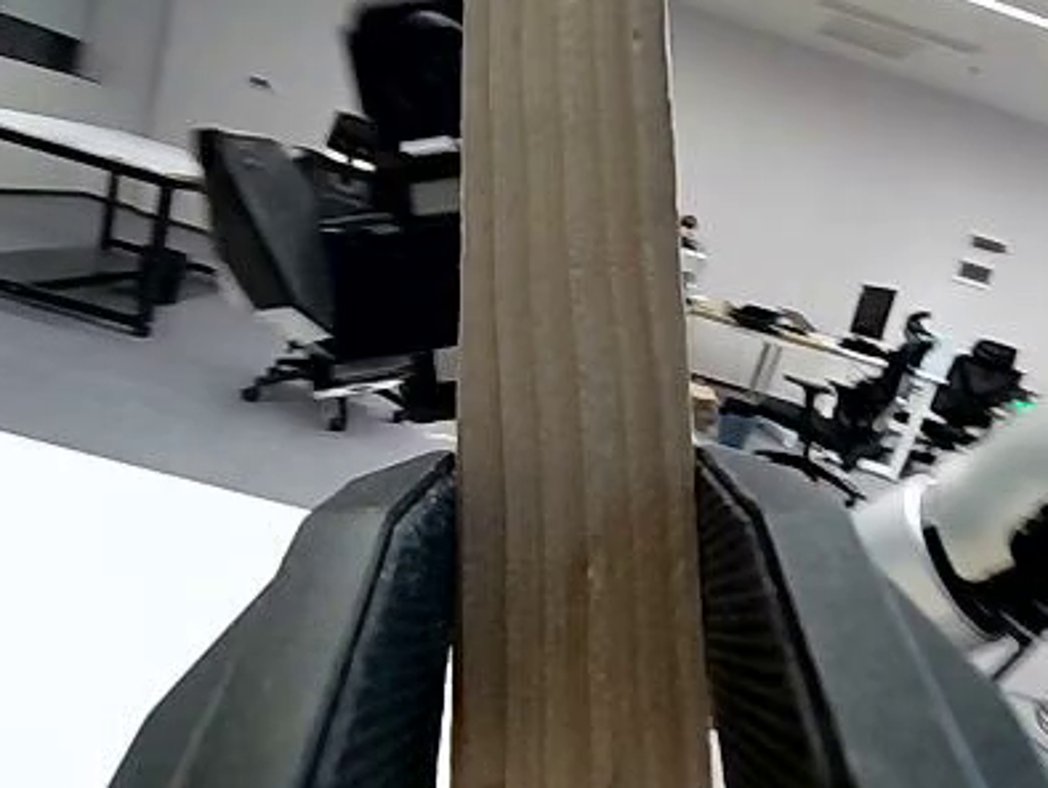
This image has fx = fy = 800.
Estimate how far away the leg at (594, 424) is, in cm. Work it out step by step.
Actual span ~ 2.8 cm
Edge pixels: (458, 424), (687, 424)
Apparent span = 687 - 458 = 229 px
Distance = focal length * actual span / apparent span = 800 * 2.8 / 229 = 9.8 cm
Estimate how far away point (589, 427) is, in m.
0.10
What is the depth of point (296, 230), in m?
0.18
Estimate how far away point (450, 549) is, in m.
0.09
